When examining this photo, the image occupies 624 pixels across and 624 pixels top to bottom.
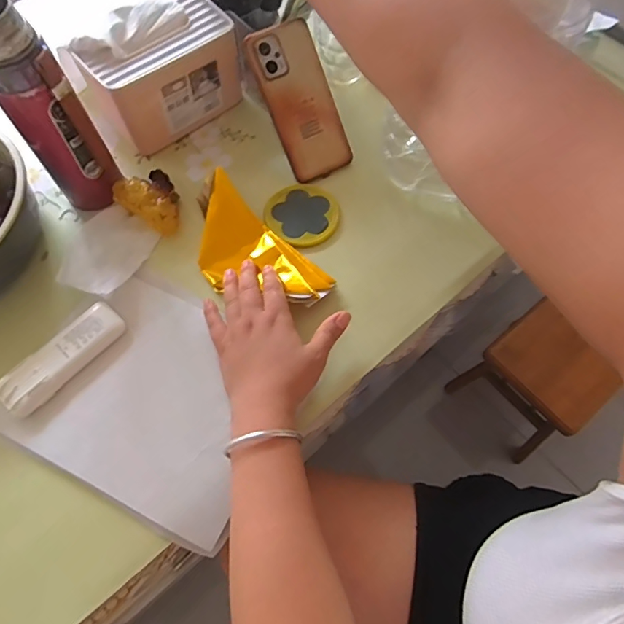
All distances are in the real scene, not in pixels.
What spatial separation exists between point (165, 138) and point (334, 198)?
0.759 feet

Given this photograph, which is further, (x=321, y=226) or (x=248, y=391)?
(x=321, y=226)

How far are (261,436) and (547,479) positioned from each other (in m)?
0.770

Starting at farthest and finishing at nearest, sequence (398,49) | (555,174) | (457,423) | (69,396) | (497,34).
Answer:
(457,423) → (69,396) → (398,49) → (497,34) → (555,174)

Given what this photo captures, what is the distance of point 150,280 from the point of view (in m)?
0.501

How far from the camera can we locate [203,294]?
1.635 feet

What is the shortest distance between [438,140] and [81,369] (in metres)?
0.379

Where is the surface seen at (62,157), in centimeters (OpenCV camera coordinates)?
(-25.5, -15.8, 48.1)

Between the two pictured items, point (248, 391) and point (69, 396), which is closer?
point (248, 391)

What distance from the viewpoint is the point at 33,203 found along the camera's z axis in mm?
530

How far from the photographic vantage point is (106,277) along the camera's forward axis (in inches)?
19.30

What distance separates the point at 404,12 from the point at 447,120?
0.070m

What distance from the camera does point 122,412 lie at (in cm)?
44.0

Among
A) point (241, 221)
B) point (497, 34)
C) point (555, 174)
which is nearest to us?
point (555, 174)

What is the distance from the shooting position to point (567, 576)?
0.265 m

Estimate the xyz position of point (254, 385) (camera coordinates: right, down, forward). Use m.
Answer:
(-0.050, 0.063, 0.404)

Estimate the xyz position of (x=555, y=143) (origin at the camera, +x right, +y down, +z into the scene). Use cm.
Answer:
(12.0, -8.3, 23.2)

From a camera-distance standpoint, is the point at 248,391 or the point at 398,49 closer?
the point at 398,49

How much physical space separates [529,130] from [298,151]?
0.351 metres

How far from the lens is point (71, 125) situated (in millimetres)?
451

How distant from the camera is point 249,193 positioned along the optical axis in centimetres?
56.0

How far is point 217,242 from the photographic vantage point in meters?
0.518

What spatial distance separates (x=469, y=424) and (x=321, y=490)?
644mm
